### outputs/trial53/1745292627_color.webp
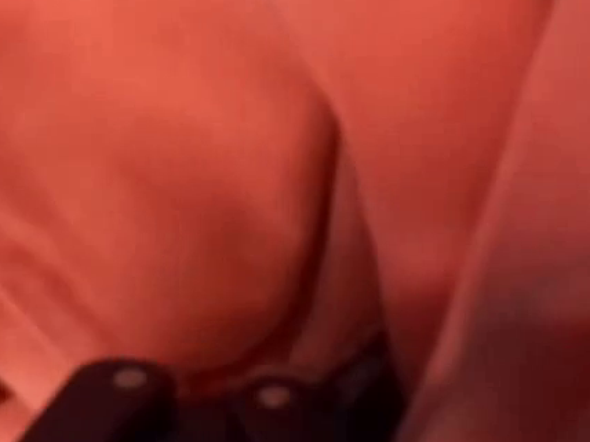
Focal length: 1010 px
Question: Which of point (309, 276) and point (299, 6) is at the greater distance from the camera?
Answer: Point (309, 276)

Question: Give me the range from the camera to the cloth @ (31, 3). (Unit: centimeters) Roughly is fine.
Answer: About 15 cm

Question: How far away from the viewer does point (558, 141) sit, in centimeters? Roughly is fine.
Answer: About 12 cm

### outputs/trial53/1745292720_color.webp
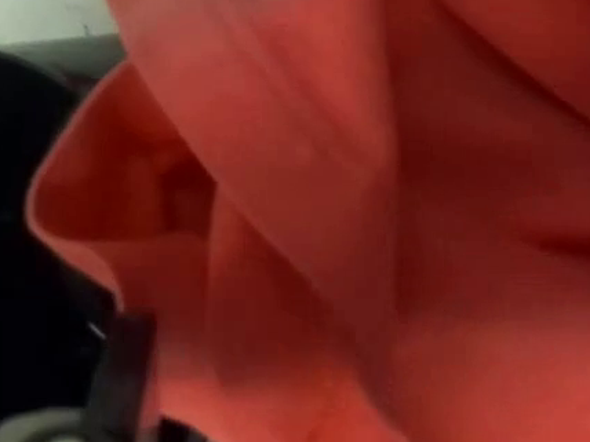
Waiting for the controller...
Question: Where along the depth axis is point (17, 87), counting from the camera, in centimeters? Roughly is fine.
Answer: About 23 cm

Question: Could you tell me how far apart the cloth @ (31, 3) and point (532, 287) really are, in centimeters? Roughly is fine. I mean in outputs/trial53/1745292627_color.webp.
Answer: About 8 cm

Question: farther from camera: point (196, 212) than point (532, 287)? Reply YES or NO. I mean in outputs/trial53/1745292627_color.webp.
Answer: YES

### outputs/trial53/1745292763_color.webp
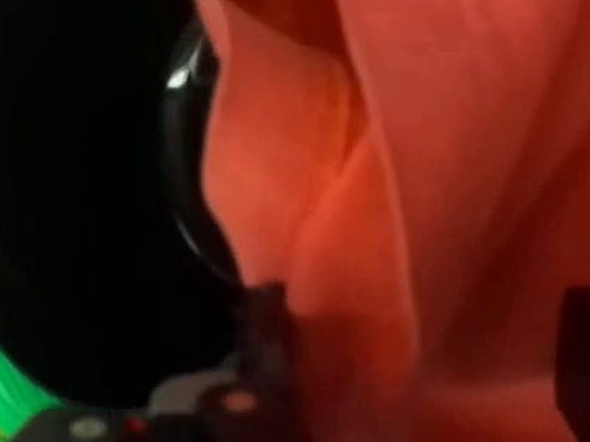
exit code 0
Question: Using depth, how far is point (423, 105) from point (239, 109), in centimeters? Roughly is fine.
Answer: About 3 cm

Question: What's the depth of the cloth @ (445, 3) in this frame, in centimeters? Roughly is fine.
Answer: About 16 cm

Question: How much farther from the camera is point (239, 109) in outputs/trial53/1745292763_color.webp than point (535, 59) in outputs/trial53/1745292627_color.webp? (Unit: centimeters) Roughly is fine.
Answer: 5 cm

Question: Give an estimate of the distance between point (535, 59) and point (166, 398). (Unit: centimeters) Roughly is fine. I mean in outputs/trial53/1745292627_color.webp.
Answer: About 6 cm

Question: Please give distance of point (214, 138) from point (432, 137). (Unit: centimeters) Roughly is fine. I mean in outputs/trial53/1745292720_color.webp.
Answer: About 6 cm

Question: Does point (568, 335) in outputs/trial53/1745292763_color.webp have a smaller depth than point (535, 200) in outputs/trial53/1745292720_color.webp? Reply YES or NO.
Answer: YES

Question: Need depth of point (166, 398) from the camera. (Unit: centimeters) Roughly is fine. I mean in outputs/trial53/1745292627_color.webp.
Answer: About 13 cm

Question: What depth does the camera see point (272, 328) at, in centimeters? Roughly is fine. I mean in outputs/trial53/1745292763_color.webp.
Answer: About 15 cm

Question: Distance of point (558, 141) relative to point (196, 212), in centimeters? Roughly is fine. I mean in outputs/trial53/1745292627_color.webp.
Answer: About 6 cm

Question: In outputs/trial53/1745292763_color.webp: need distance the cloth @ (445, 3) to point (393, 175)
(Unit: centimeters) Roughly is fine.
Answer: About 3 cm

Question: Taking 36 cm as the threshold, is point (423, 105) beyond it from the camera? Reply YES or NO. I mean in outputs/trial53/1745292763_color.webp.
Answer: NO

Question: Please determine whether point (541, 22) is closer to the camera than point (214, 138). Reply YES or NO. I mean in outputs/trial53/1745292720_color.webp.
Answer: NO

